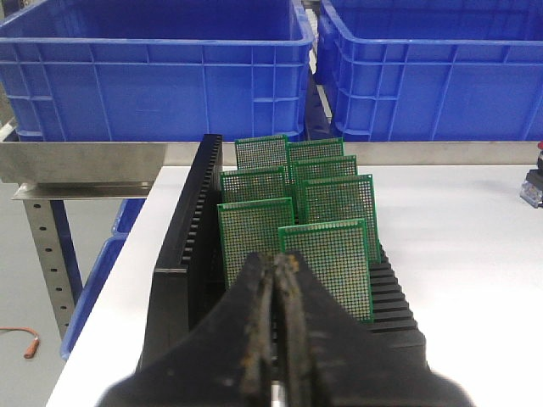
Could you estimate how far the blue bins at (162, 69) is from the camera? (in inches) 21.3
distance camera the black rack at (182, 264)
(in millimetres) 262
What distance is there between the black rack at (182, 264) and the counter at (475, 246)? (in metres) 0.326
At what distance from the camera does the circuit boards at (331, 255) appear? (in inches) 11.6
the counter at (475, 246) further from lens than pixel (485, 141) No
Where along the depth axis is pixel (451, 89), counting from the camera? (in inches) 22.8
